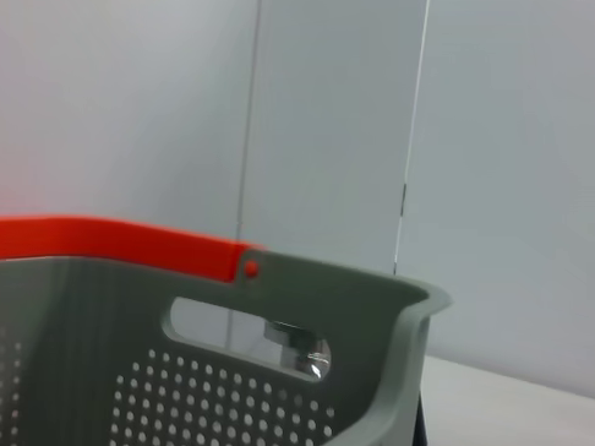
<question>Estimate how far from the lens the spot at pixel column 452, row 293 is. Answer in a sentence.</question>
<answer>The distance between the lens and the spot at pixel column 452, row 293 is 37.8 inches.</answer>
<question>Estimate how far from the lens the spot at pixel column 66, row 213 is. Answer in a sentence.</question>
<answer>The distance between the lens and the spot at pixel column 66, row 213 is 19.2 inches.</answer>
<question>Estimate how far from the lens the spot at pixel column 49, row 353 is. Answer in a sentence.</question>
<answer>The distance between the lens and the spot at pixel column 49, row 353 is 17.6 inches.</answer>
